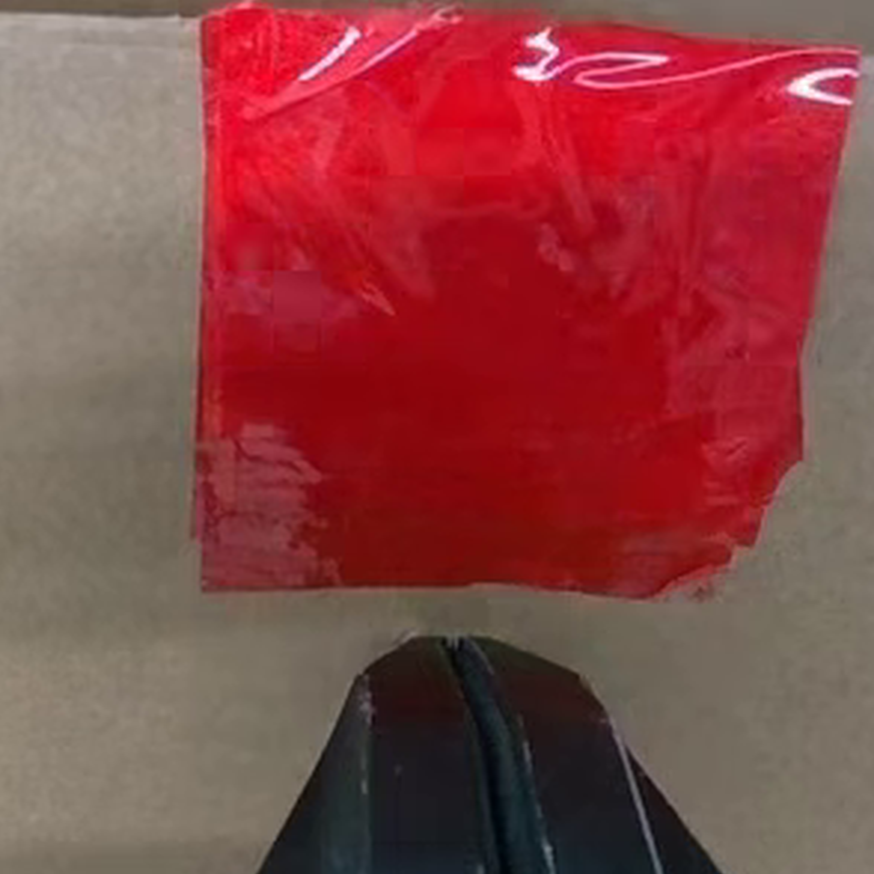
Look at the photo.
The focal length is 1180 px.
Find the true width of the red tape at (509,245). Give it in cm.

around 4.3 centimeters

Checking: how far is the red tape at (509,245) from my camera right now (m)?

around 0.080 meters

